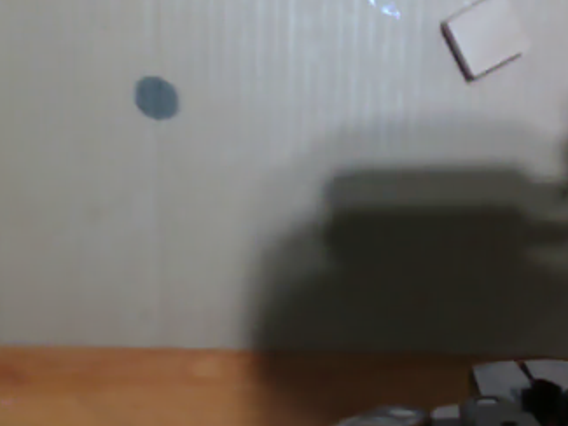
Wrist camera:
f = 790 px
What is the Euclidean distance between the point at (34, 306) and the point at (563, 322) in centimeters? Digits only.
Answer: 27.9
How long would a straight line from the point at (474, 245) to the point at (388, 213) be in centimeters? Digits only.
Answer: 4.8
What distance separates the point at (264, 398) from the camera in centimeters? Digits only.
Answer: 43.6
